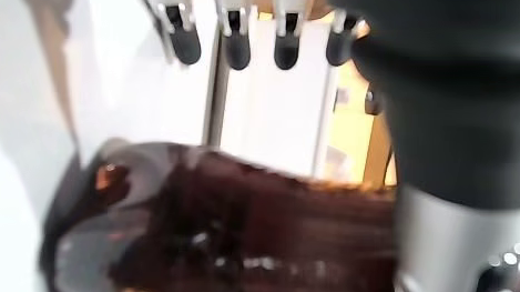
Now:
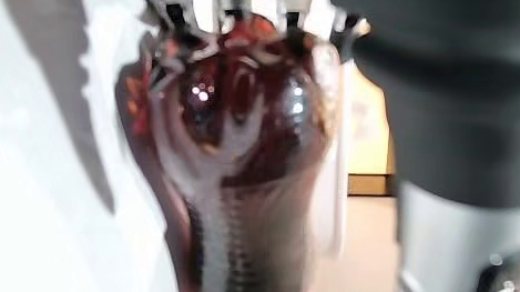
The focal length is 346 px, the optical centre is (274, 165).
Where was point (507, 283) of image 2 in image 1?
on the gripper
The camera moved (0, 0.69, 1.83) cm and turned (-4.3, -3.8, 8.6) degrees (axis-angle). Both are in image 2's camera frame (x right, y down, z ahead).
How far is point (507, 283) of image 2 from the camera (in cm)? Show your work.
Same point in image 1: it moves with the camera, so can't triangulate
Estimated depth ≈ 8.3 cm
